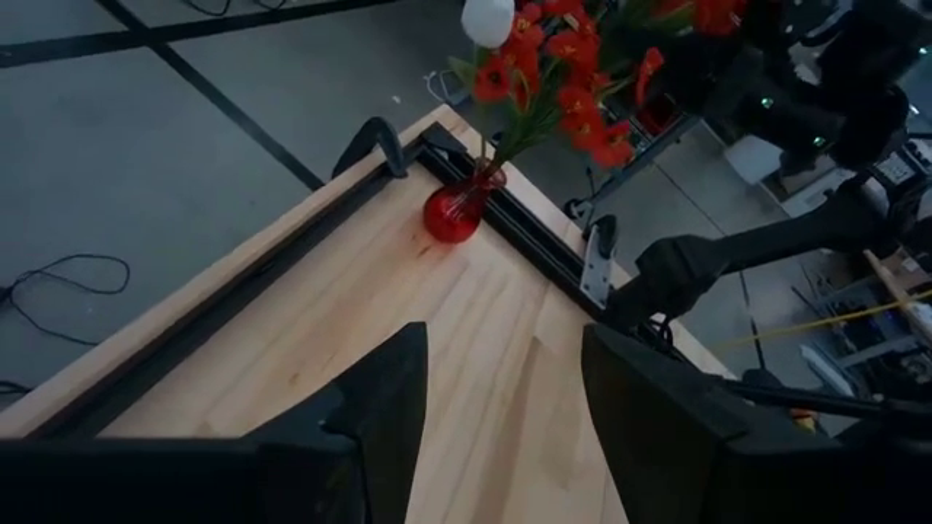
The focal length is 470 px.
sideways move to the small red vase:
left 3 cm
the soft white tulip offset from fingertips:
left 0 cm / up 10 cm / forward 26 cm
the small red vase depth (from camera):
54 cm
